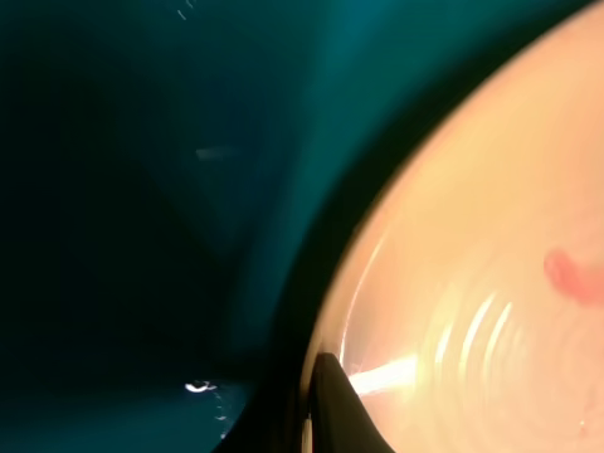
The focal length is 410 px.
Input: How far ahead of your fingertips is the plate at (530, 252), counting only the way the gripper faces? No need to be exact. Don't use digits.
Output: fourteen millimetres
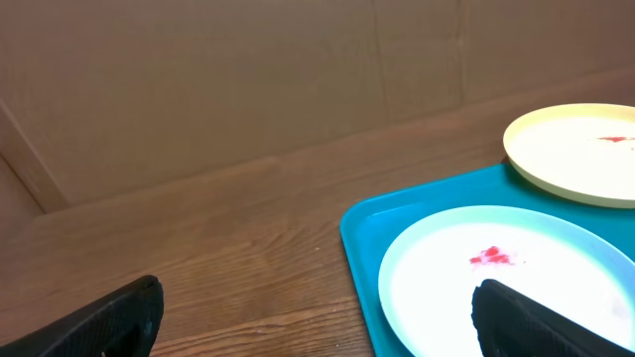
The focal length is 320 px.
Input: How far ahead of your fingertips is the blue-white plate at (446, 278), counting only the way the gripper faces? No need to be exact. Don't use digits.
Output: one hundred forty-four millimetres
